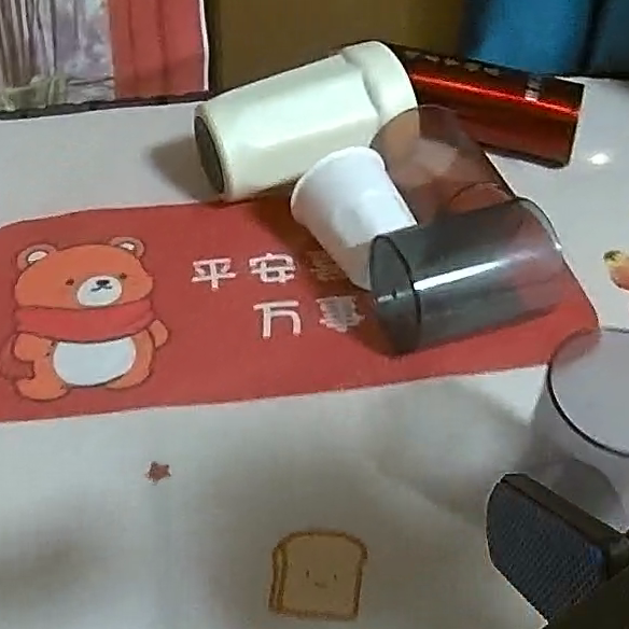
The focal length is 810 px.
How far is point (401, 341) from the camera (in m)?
0.419
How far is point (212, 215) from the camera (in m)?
0.524
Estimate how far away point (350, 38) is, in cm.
74.3
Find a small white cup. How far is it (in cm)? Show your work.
Position in the image: (347, 199)
Edges: (321, 243), (390, 180)
Apparent size = √((390 - 321)² + (243 - 180)²) = 93 px
Physical size ≈ 5.4 cm
Depth = focal length × physical size / apparent size = 810 × 5.4 / 93 = 47.0 cm
